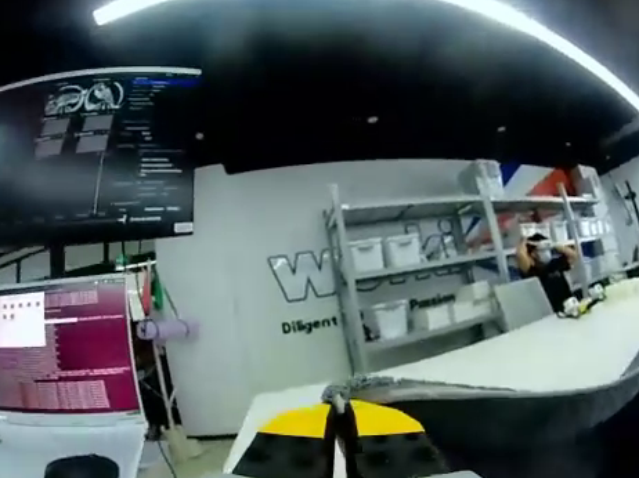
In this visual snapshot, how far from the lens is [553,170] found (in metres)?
3.643

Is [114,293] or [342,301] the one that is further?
[342,301]

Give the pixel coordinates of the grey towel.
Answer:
[553,427]

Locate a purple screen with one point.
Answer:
[58, 358]

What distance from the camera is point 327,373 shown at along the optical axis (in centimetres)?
253.8

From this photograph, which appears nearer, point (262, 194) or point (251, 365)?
point (251, 365)

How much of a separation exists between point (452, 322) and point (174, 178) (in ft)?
7.879

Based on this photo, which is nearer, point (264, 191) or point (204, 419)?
point (204, 419)

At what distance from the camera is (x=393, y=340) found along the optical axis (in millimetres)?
2069

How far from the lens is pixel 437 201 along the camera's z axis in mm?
2474

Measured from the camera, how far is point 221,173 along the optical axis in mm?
2853

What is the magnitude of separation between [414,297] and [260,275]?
153.9 cm

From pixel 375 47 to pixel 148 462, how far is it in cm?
322.4

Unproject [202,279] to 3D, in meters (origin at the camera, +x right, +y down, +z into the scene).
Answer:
(-1.074, 0.350, 2.523)

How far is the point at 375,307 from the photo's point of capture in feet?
7.528

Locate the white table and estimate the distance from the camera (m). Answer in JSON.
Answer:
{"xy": [553, 351], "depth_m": 0.633}

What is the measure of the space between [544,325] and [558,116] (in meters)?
3.086

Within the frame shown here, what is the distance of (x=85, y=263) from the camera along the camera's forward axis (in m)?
2.979

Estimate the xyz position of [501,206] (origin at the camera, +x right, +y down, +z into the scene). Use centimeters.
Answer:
(200.3, -41.7, 280.7)

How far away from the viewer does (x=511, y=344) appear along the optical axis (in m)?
0.891
